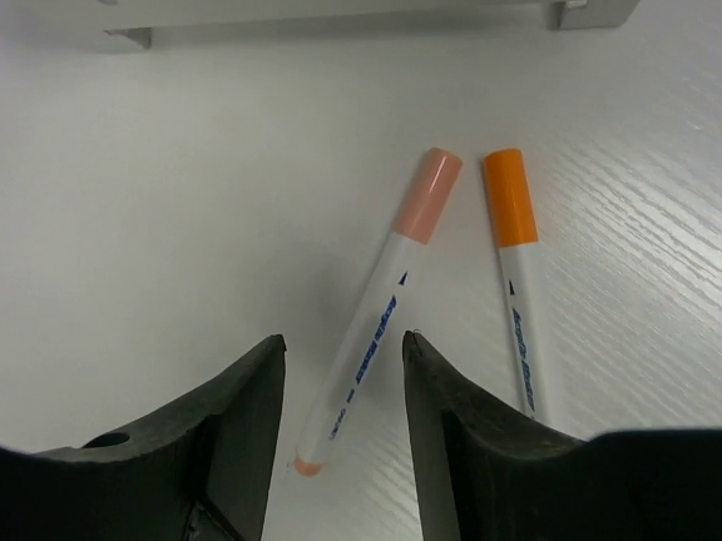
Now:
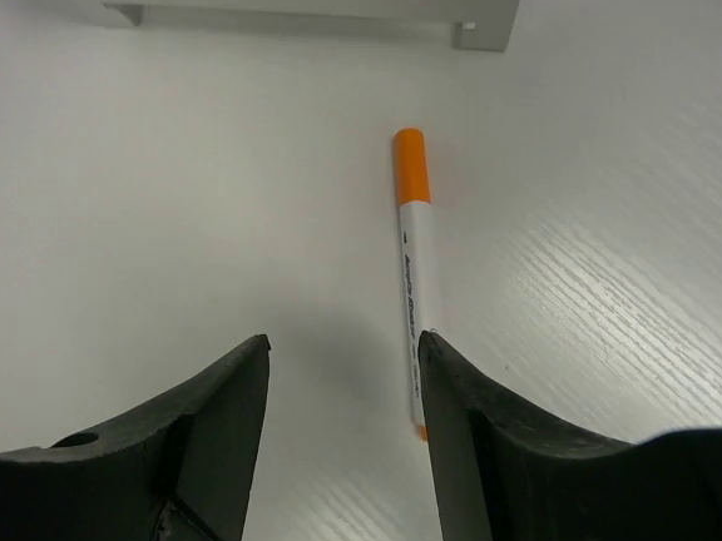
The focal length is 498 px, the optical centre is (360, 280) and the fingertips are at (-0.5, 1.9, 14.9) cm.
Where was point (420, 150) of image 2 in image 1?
[521, 177]
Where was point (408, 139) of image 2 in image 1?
[504, 165]
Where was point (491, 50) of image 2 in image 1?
[602, 27]
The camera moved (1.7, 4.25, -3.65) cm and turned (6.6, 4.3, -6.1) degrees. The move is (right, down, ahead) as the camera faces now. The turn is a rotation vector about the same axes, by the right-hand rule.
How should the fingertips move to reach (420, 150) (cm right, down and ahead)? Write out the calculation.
In image 1: (521, 177)
Lens distortion: small
Without the rotation = (521, 177) rotated by (-6.6, -4.3, 6.1) degrees = (485, 252)
Parallax in y = 252 - 150 = 102 px
Pixels from centre = 252 - 280 = -28 px
Depth = (focal length · move down - pixels from centre · move ahead) / parallax = (498 · 4.25 - (-28) · (-3.65)) / 102 = (2116.5 - 102.2) / 102 = 2014.3 / 102 = 19.7 cm
Right of the camera = (x - centre x) · depth / focal length = (420 - 360) · 19.7 / 498 = 2.4 cm
Down from the camera = (y - centre y) · depth / focal length = (150 - 280) · 19.7 / 498 = -5.1 cm
Offset = (right, down, depth) - fingertips = (2.4, -5.1, 19.7) - (-0.5, 1.9, 14.9) = (2.9, -7.0, 4.8) cm
Between the fingers? no
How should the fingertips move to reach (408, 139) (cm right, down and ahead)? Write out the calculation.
In image 1: (504, 165)
Lens distortion: small
Without the rotation = (504, 165) rotated by (-6.6, -4.3, 6.1) degrees = (470, 239)
Parallax in y = 239 - 139 = 100 px
Pixels from centre = 239 - 280 = -41 px
Depth = (focal length · move down - pixels from centre · move ahead) / parallax = (498 · 4.25 - (-41) · (-3.65)) / 100 = (2116.5 - 149.65) / 100 = 1966.85 / 100 = 19.7 cm
Right of the camera = (x - centre x) · depth / focal length = (408 - 360) · 19.7 / 498 = 1.9 cm
Down from the camera = (y - centre y) · depth / focal length = (139 - 280) · 19.7 / 498 = -5.6 cm
Offset = (right, down, depth) - fingertips = (1.9, -5.6, 19.7) - (-0.5, 1.9, 14.9) = (2.4, -7.5, 4.8) cm
Between the fingers? no
